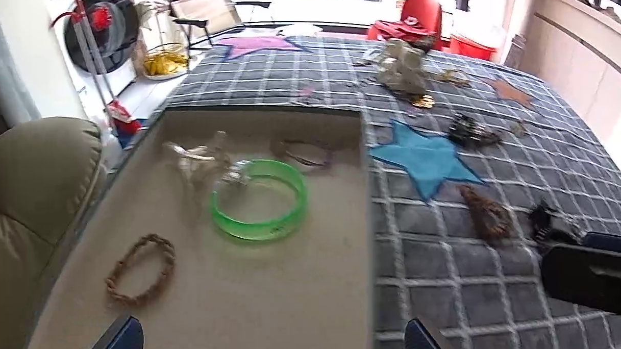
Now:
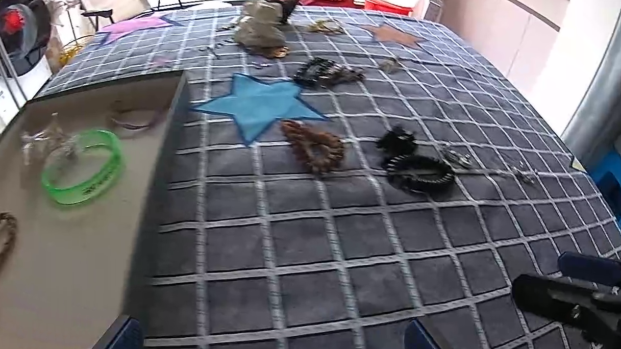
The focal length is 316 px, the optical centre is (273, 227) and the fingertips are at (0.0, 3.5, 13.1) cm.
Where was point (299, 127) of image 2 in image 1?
[475, 193]
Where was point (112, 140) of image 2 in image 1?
[296, 175]
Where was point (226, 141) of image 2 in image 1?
[406, 195]
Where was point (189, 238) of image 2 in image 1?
[391, 294]
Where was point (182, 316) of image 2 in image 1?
out of view
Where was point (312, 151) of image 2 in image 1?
[487, 219]
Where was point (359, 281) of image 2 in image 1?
[524, 341]
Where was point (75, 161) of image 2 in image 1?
[243, 191]
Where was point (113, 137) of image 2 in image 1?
[296, 172]
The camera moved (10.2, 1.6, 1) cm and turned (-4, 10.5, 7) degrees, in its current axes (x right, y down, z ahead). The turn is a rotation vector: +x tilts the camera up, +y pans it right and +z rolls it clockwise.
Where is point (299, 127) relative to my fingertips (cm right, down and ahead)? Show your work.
Same point in image 1: (475, 193)
Lens distortion: too large to triangulate
Depth by eye ≈ 25.1 cm
Right of the camera ≈ 2.2 cm
Down from the camera ≈ -8.3 cm
Offset = (right, down, depth) − fingertips = (2.2, -8.3, 25.1) − (0.0, 3.5, 13.1) = (2.2, -11.8, 12.0) cm
Would closing now pinch that exact spot? no
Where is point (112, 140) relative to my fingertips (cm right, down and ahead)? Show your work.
Same point in image 1: (296, 175)
Lens distortion: too large to triangulate
Depth by eye ≈ 23.8 cm
Right of the camera ≈ -13.8 cm
Down from the camera ≈ -7.5 cm
Offset = (right, down, depth) − fingertips = (-13.8, -7.5, 23.8) − (0.0, 3.5, 13.1) = (-13.8, -11.0, 10.7) cm
Would closing now pinch that exact spot? no
